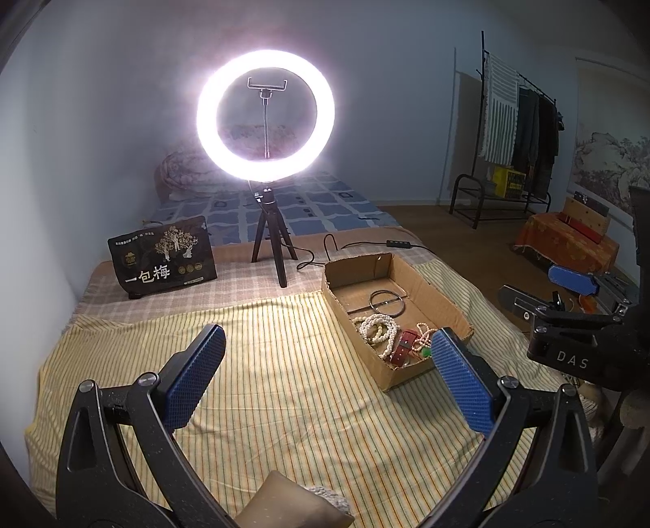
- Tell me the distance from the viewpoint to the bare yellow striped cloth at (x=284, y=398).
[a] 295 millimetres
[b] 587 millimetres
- [a]
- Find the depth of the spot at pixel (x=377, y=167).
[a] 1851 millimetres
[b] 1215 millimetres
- [a]
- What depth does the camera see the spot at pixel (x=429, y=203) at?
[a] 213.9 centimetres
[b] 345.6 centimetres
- [a]
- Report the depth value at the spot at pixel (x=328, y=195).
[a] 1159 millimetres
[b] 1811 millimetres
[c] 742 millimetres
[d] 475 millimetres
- [a]
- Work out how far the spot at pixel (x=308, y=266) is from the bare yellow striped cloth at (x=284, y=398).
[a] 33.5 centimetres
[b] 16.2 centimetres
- [a]
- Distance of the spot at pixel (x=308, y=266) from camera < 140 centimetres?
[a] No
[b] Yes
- [b]
